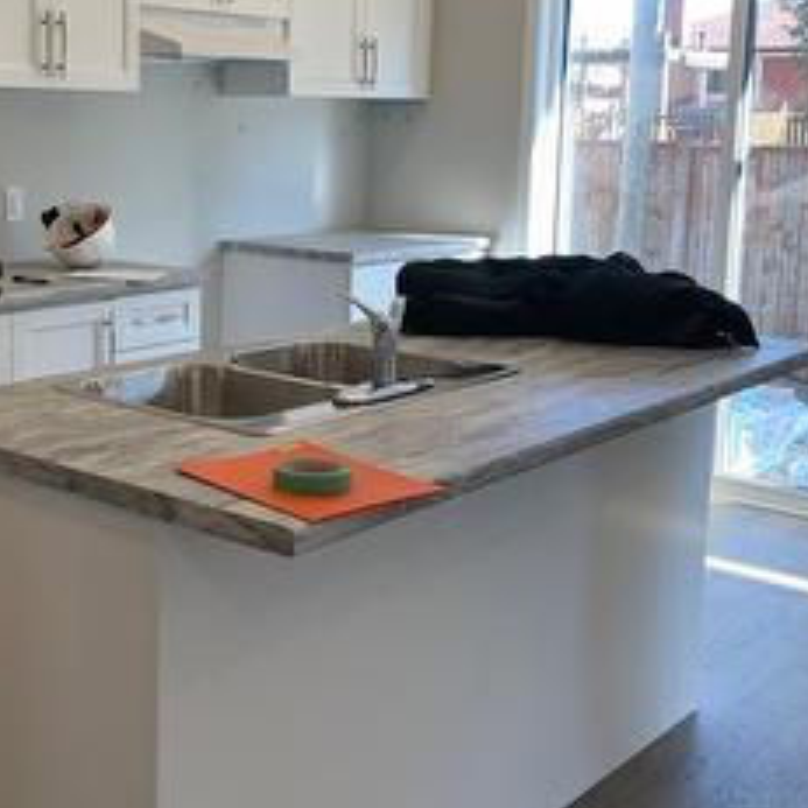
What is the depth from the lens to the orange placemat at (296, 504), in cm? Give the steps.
Edges: (178, 466), (439, 491)
Real size across the view ≈ 34.8 cm
Size in pixels = √((439 − 178)² + (491 − 466)²) = 262 px
Focal length ≈ 1300 px
Distance = focal length × real size / size in pixels = 1300 × 34.8 / 262 = 172.7 cm
